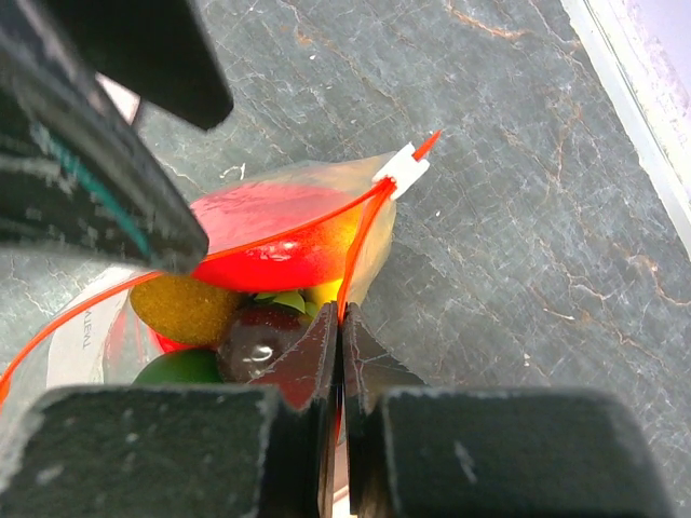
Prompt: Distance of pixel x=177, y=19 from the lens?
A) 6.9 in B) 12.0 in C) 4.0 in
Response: C

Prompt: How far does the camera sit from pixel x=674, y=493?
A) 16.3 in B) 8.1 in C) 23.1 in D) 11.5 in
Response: A

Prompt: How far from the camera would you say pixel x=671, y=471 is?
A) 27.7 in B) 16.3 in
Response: B

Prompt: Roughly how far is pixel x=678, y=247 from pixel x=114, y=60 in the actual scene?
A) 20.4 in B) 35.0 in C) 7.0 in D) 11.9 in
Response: A

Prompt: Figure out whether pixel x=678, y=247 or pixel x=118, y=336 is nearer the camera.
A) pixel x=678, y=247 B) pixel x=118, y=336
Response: B

